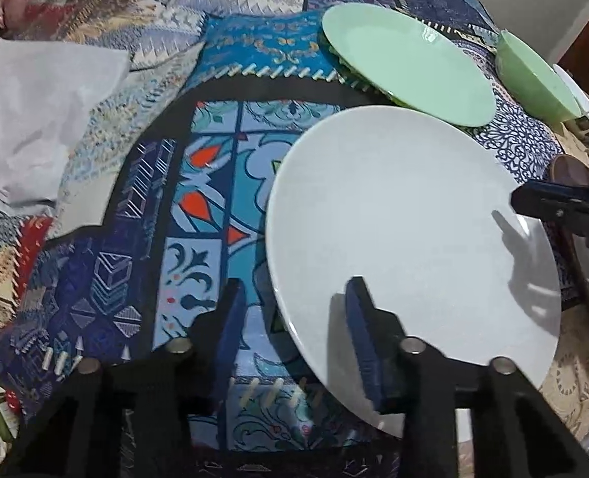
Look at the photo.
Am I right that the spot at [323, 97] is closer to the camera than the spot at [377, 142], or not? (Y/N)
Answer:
N.
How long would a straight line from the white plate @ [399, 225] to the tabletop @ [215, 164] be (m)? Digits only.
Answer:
0.104
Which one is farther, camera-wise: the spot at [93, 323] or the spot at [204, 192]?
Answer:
spot at [204, 192]
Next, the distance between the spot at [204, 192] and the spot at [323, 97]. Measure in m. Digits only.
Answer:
0.106
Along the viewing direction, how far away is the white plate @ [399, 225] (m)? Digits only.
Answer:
0.158
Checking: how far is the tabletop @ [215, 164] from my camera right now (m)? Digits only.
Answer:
0.164
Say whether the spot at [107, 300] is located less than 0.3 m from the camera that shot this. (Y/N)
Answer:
Y.
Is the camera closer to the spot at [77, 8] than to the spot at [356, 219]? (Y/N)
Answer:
N.
